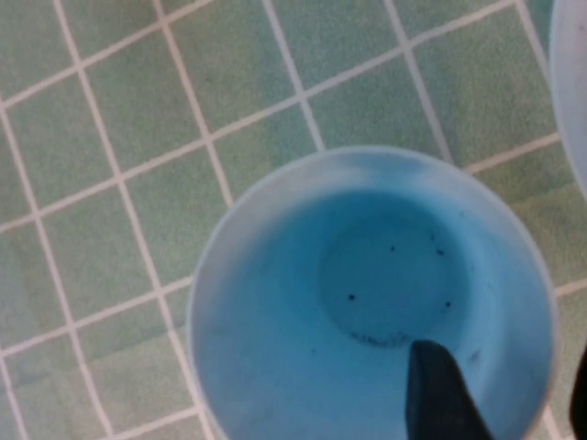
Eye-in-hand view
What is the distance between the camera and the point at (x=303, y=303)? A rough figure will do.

Approximately 7 in.

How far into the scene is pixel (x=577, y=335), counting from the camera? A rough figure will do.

Approximately 7 in.

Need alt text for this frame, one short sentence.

Dark gripper fingers near a light blue round container on a green gridded surface.

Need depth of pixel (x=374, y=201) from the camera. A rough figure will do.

Approximately 7 in.

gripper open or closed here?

It looks open, with a gap between the two dark fingertips.

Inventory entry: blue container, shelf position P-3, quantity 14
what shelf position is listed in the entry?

P-3

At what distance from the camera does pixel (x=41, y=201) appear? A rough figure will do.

Approximately 9 in.

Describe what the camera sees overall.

A light blue bowl or cup sits on a green surface with a grid of pale lines, with a few small dark specks inside it. Part of a pale rounded object shows at the upper right edge. Dark, blurry gripper fingers reach in from the lower right.

